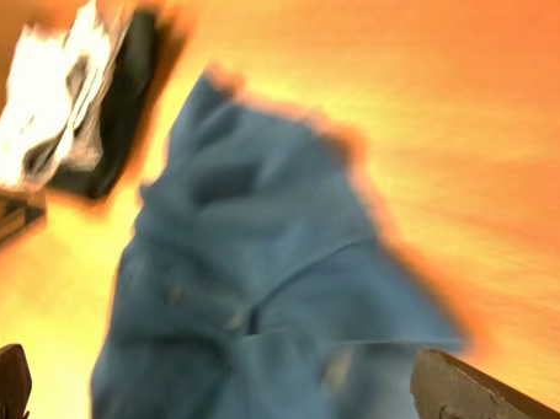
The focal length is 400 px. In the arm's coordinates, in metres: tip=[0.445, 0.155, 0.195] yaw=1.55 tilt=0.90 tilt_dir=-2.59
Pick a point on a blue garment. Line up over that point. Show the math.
Blue garment: pixel (264, 289)
Where the gripper would land: (413, 350)
Error right in the image ~ -0.110 m
Error up in the image ~ 0.048 m
Image right, in the arm's axes = (cos(yaw), sin(yaw)) = (cos(1.55), sin(1.55)) = (0.021, 1.000)
Image up, in the arm's axes = (-sin(yaw), cos(yaw)) = (-1.000, 0.021)
Move = error right * image right + error up * image up = -0.110 * (0.021, 1.000) + 0.048 * (-1.000, 0.021) = (-0.050, -0.109) m
New position = tip + move = (0.445, 0.155) + (-0.050, -0.109) = (0.395, 0.046) m
Length of the move = sqrt((-0.050)**2 + (-0.109)**2) = 0.120 m
Lined up before the move (within 0.02 m)? 0.120 >= 0.02, so no
